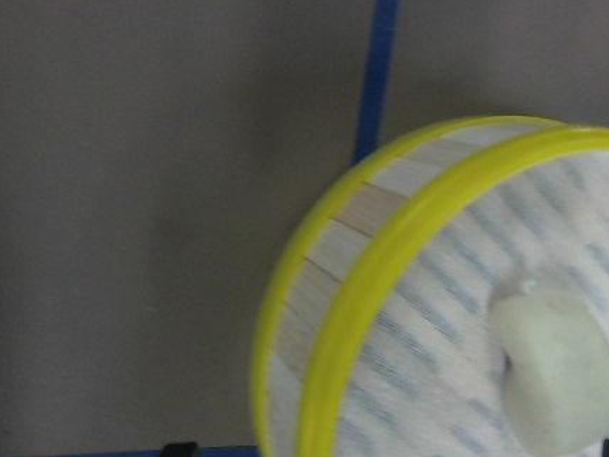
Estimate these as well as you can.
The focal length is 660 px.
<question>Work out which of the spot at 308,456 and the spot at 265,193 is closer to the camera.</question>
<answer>spot at 308,456</answer>
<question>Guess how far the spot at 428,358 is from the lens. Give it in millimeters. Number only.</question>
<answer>252</answer>
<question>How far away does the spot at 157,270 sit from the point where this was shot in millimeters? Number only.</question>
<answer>239</answer>
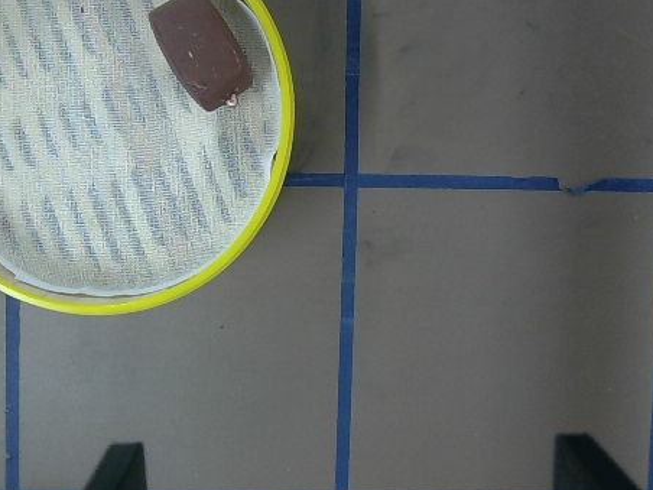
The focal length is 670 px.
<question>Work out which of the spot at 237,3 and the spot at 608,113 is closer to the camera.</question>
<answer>spot at 237,3</answer>
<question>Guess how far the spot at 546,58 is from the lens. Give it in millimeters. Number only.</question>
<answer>486</answer>
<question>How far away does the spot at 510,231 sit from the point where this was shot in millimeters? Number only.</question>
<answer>499</answer>
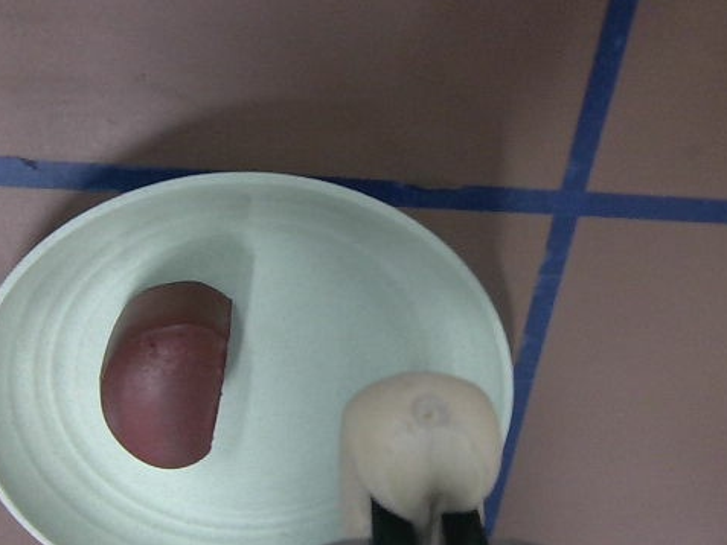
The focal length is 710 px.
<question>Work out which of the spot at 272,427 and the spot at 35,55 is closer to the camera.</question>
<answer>spot at 35,55</answer>
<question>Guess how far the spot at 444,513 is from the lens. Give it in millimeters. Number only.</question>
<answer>136</answer>
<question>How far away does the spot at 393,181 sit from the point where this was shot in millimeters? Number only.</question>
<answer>251</answer>
